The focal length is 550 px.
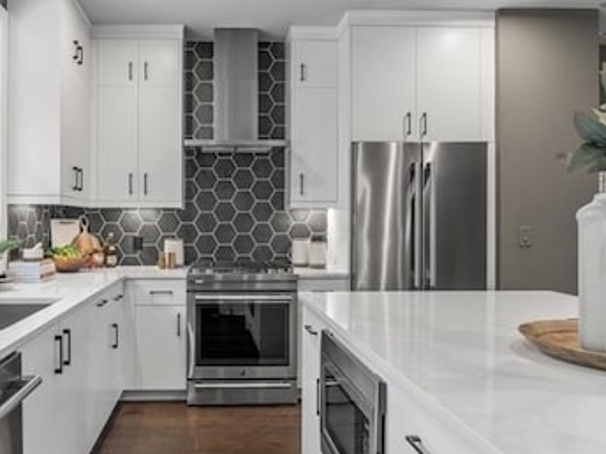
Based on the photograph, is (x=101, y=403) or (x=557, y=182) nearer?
(x=101, y=403)

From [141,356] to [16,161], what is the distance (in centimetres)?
153

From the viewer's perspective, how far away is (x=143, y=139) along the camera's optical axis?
394 cm

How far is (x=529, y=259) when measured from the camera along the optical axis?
3.99m

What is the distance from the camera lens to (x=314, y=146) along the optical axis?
4103mm

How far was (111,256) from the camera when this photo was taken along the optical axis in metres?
3.96

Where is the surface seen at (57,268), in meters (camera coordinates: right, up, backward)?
(-1.57, -0.27, -3.35)

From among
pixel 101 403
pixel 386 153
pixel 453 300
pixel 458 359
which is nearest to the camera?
pixel 458 359

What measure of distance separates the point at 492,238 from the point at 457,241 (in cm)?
26

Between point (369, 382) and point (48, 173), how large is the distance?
2.38 m

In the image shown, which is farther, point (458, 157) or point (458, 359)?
point (458, 157)

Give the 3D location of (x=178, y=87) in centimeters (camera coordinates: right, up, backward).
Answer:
(-92, 103, -395)

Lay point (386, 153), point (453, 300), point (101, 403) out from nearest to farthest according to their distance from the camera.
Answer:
1. point (453, 300)
2. point (101, 403)
3. point (386, 153)

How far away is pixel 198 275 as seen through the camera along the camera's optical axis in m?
3.66

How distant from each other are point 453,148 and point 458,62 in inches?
23.8

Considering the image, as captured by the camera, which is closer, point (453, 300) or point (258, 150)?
point (453, 300)

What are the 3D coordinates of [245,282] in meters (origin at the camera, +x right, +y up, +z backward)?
(-0.40, -0.37, -3.70)

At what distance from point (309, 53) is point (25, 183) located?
2.23 m

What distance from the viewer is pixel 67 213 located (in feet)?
13.1

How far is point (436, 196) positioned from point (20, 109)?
106 inches

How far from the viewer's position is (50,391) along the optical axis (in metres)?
1.94

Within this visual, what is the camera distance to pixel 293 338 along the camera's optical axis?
3802 mm

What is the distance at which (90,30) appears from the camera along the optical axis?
3.80m
